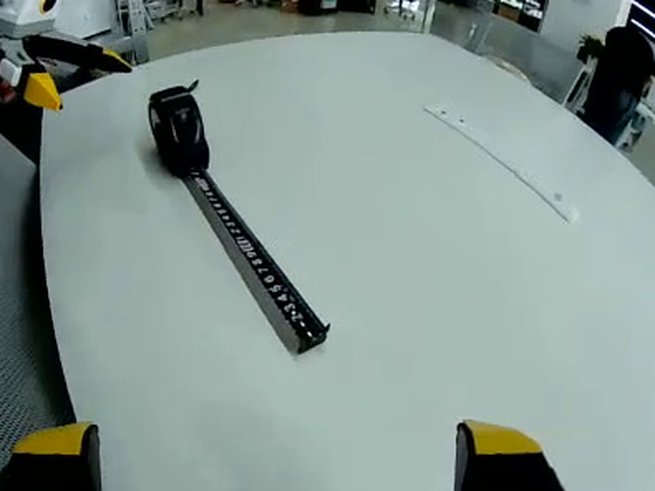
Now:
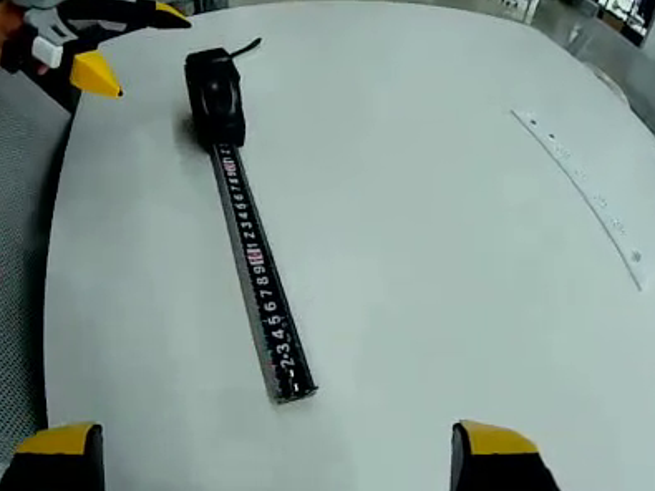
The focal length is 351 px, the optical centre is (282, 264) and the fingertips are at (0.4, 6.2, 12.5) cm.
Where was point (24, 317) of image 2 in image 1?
[29, 334]
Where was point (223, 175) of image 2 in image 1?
[199, 191]
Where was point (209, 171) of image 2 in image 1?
[185, 192]
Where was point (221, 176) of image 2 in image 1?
[198, 193]
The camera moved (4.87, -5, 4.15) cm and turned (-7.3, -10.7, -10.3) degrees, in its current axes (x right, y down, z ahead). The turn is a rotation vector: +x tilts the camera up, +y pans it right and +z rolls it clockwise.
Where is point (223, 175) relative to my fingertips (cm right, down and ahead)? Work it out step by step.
Same point in image 1: (199, 191)
Lens distortion: small
Without the rotation = (199, 191) rotated by (7.3, 10.7, 10.3) degrees = (282, 137)
Parallax in x = 282 - 223 = 59 px
Pixels from centre = 282 - 282 = 0 px
Depth = (focal length × move right - pixels from centre × move ahead) / parallax = (351 × 4.87 - 0 × 4.15) / 59 = (1709.37 - 0) / 59 = 1709.37 / 59 = 29.0 cm
Right of the camera ≈ -5.0 cm
Down from the camera ≈ -7.7 cm
Offset = (right, down, depth) - fingertips = (-5.0, -7.7, 29.0) - (0.4, 6.2, 12.5) = (-5.4, -13.9, 16.5) cm
Would closing now pinch that exact spot? no
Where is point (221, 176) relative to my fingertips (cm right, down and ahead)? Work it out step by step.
Same point in image 1: (198, 193)
Lens distortion: small
Without the rotation = (198, 193) rotated by (7.3, 10.7, 10.3) degrees = (281, 139)
Parallax in x = 281 - 221 = 60 px
Pixels from centre = 281 - 282 = -1 px
Depth = (focal length × move right - pixels from centre × move ahead) / parallax = (351 × 4.87 - (-1) × 4.15) / 60 = (1709.37 - (-4.15)) / 60 = 1713.52 / 60 = 28.6 cm
Right of the camera ≈ -5.1 cm
Down from the camera ≈ -7.4 cm
Offset = (right, down, depth) - fingertips = (-5.1, -7.4, 28.6) - (0.4, 6.2, 12.5) = (-5.5, -13.6, 16.1) cm
Would closing now pinch that exact spot? no
